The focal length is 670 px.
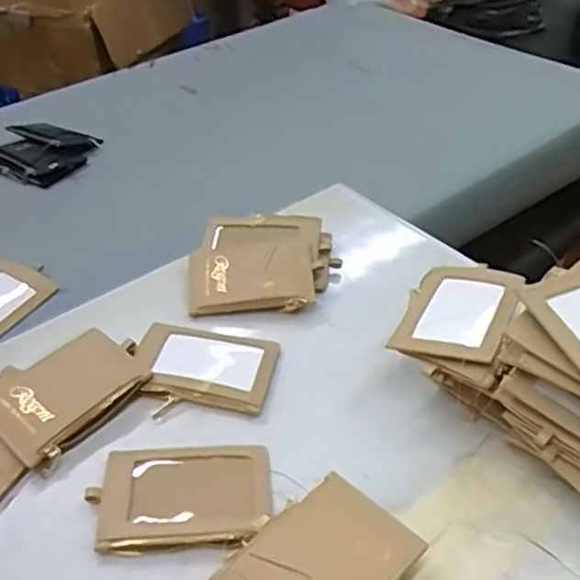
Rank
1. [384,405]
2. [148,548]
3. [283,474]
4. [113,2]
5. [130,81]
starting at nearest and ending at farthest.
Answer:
1. [148,548]
2. [283,474]
3. [384,405]
4. [130,81]
5. [113,2]

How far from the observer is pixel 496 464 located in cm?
47.6

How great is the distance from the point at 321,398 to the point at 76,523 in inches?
7.61

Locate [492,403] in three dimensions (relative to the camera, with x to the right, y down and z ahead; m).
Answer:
(0.137, 0.077, 0.466)

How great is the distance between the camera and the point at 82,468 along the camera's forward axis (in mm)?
464

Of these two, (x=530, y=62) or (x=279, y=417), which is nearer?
(x=279, y=417)

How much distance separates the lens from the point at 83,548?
42.2cm

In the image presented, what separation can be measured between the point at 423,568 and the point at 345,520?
0.056m

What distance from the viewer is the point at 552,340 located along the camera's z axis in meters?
0.424

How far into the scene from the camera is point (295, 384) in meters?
0.522

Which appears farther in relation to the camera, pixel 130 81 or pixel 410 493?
pixel 130 81

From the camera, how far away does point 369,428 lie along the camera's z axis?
49.6 cm

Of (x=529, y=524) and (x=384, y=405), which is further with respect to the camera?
(x=384, y=405)

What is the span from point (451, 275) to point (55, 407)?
0.320 metres

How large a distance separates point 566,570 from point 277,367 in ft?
0.773

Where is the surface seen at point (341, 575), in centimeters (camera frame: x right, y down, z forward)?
(2.9, 16.1, 38.5)

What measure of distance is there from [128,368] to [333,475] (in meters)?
0.184

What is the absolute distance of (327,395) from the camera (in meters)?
0.517

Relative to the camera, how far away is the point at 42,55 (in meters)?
1.641

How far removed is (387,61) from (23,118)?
2.191 feet

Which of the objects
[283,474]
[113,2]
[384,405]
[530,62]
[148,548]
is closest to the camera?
[148,548]

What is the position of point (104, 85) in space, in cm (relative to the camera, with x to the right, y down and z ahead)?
(-29.7, -32.6, 105.0)

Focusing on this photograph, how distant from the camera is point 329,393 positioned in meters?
0.519
